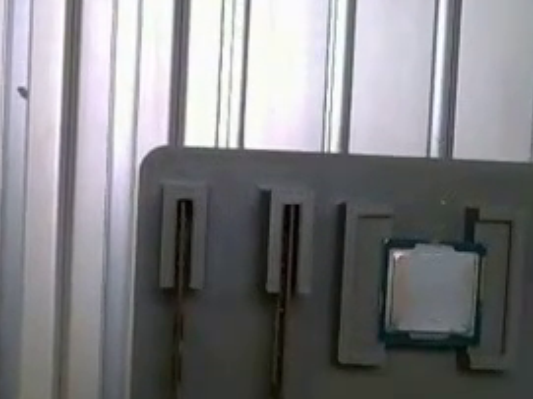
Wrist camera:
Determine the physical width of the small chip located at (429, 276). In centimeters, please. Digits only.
3.4
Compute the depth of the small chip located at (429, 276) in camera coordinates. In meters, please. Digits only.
0.271
